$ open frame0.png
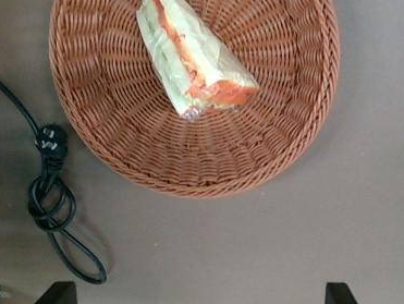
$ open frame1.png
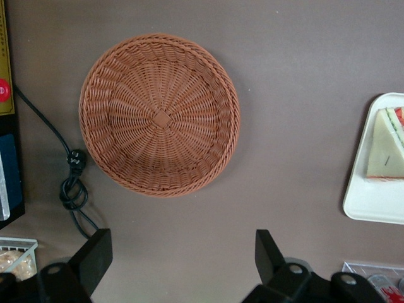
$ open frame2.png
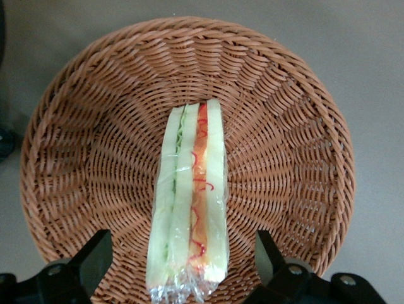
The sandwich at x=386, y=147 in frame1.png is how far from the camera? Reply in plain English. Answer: Close to 45 centimetres.
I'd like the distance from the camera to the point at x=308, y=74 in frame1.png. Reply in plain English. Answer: 46 centimetres or so.
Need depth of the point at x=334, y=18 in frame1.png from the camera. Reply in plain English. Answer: That's 43 centimetres.
